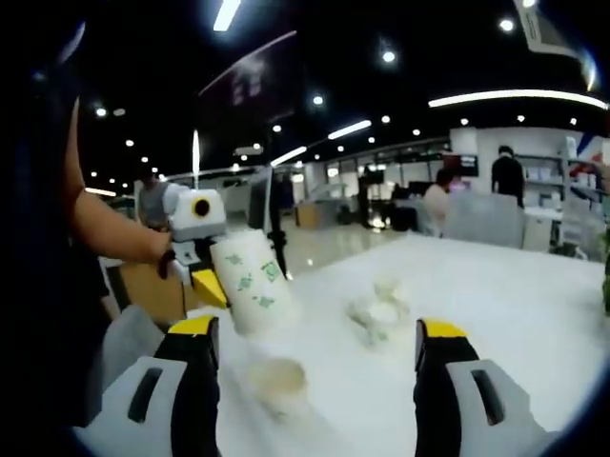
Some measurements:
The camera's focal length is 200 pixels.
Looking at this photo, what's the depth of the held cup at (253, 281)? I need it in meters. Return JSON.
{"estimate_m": 0.145}

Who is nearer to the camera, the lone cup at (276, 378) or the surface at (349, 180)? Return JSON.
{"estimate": "lone cup at (276, 378)"}

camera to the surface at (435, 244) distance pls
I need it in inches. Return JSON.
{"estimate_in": 36.1}

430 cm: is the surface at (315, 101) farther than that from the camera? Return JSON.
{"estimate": false}

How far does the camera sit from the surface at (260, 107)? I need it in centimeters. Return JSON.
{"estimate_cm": 54.6}

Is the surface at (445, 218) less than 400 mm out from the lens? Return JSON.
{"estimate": false}

